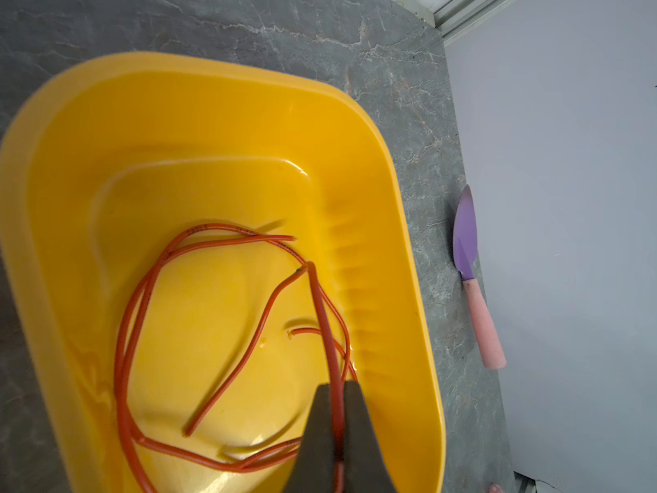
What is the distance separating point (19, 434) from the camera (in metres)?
0.106

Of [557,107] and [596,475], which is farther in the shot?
[596,475]

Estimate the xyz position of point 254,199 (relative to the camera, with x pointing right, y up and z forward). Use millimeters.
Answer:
(-46, 28, 174)

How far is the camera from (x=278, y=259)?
183mm

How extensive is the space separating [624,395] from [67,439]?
0.564 metres

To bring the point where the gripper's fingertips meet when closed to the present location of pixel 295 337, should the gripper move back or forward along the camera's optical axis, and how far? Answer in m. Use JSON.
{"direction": "forward", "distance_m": 0.092}

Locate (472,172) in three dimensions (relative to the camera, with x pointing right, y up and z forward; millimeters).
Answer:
(230, 111, 440)

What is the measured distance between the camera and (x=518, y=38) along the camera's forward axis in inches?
14.25

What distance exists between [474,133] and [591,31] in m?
0.154

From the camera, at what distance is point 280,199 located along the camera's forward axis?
18.6 cm

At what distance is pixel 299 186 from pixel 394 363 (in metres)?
0.134

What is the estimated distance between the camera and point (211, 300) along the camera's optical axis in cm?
15.4

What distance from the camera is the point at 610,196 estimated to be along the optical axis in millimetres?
333

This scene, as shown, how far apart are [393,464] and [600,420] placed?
40.7 centimetres

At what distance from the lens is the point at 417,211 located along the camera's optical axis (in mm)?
302

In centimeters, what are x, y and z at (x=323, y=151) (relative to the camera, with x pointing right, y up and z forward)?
(-0.3, 5.7, 17.8)

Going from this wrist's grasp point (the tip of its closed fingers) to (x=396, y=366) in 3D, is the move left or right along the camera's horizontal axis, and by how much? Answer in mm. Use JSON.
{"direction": "right", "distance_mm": 47}

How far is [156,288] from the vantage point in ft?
0.448

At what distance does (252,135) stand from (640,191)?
434 millimetres

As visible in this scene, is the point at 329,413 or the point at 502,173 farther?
the point at 502,173

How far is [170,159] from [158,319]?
7.5 cm

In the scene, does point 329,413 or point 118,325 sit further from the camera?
point 118,325

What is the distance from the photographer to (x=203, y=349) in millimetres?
149

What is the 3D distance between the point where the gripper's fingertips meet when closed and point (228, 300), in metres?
0.090

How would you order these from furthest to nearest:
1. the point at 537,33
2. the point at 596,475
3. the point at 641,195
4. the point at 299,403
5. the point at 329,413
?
the point at 596,475, the point at 537,33, the point at 641,195, the point at 299,403, the point at 329,413

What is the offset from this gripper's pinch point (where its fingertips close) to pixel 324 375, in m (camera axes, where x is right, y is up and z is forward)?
(-0.003, -0.037, 0.105)

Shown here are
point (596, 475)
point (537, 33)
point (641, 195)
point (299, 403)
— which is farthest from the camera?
point (596, 475)
